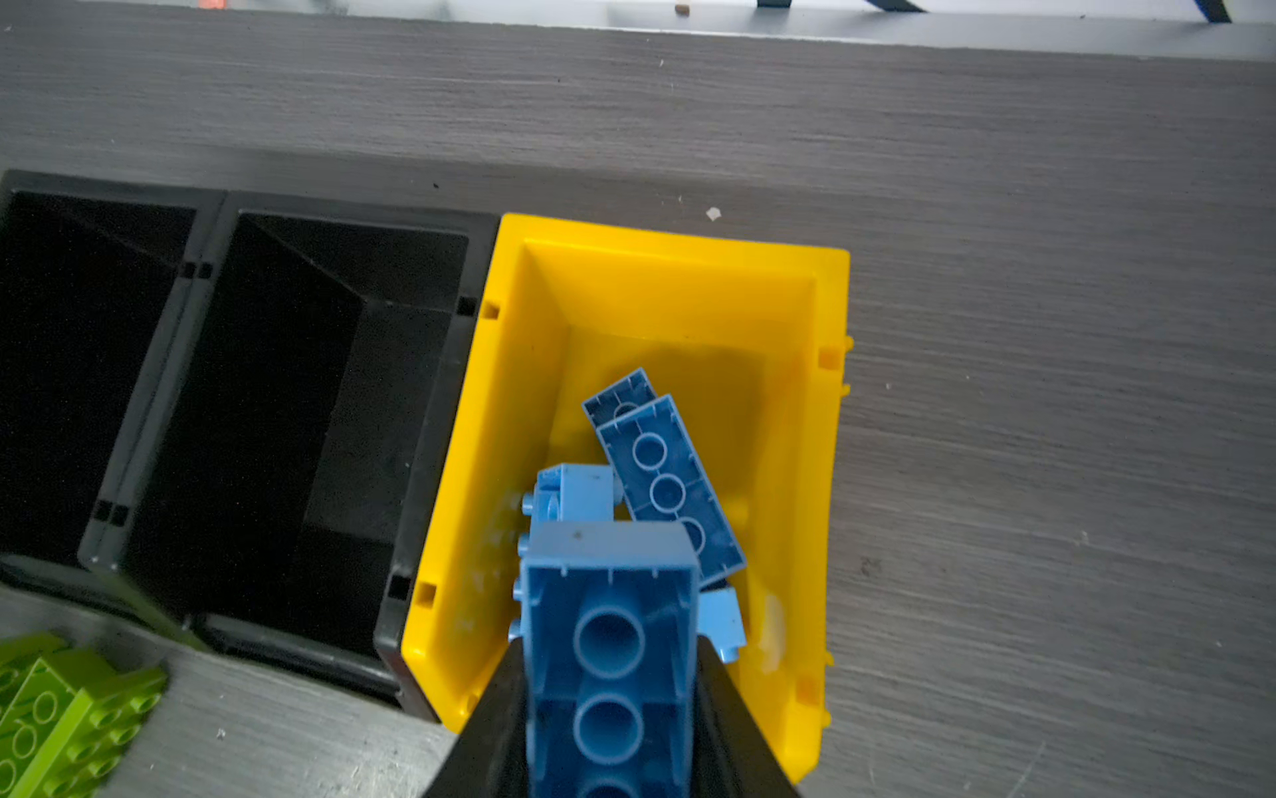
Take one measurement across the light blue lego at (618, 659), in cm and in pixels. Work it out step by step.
Real span: about 2.9 cm
Edges: (525, 659), (694, 659)
Apparent span = 694 - 525 = 169 px
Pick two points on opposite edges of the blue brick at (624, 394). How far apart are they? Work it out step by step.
Real span: about 3.2 cm
Edges: (586, 414), (650, 382)
Apparent span = sqrt((650 - 586)^2 + (414 - 382)^2) = 72 px
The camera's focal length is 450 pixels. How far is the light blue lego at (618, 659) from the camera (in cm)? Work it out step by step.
Depth = focal length * real span / apparent span = 450 * 2.9 / 169 = 7.7 cm
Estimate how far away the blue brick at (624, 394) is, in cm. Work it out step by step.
Depth = focal length * real span / apparent span = 450 * 3.2 / 72 = 20.0 cm
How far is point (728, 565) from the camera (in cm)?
15.7
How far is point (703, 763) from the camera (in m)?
0.07
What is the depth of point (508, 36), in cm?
29.6
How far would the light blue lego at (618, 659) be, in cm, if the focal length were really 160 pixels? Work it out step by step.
Depth = focal length * real span / apparent span = 160 * 2.9 / 169 = 2.7 cm
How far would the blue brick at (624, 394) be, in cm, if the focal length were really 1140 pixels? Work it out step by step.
Depth = focal length * real span / apparent span = 1140 * 3.2 / 72 = 50.7 cm
